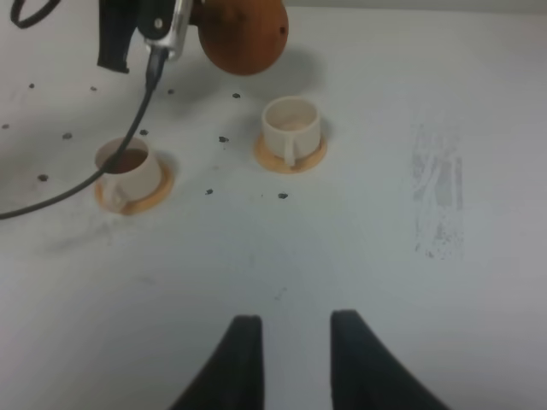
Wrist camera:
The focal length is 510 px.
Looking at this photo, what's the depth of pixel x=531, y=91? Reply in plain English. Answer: The depth at pixel x=531, y=91 is 56.4 cm.
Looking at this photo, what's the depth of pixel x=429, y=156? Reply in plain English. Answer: The depth at pixel x=429, y=156 is 50.7 cm.
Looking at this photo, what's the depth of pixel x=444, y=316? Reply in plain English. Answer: The depth at pixel x=444, y=316 is 39.9 cm.
